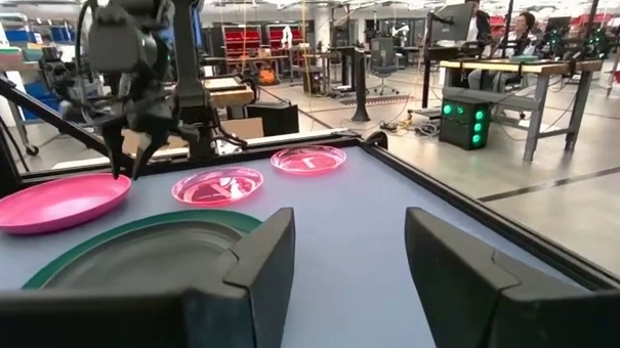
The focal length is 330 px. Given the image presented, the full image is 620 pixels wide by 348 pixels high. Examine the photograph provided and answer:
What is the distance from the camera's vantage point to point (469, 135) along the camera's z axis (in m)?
3.226

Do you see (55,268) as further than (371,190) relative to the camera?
No

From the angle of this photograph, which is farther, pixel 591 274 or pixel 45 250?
pixel 45 250

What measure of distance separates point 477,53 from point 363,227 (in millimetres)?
3502

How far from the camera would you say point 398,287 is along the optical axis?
34.6 centimetres

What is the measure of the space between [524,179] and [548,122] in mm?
1424

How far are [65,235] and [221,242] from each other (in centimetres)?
26.3

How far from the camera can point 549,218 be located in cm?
199.2

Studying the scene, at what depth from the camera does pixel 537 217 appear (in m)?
2.002

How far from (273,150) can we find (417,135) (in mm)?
3267

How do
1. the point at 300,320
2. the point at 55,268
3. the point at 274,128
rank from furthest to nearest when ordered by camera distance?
the point at 274,128 → the point at 55,268 → the point at 300,320

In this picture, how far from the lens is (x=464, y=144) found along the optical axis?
3.301 metres

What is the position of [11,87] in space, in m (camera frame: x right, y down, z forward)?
(-0.548, -0.159, 0.614)

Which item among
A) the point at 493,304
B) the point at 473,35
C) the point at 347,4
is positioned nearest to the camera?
the point at 493,304

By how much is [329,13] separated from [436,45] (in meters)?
1.730

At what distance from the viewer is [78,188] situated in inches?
24.29

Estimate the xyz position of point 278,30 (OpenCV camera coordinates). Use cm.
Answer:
(-43.5, -199.6, 457.6)

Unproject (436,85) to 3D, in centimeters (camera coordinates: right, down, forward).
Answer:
(179.1, -125.7, 463.6)

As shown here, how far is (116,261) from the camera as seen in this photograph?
0.384m

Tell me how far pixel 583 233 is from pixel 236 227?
216.7 cm

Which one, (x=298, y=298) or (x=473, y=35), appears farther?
(x=473, y=35)

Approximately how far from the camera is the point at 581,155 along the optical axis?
2.910 m

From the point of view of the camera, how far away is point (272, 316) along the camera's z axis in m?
0.076
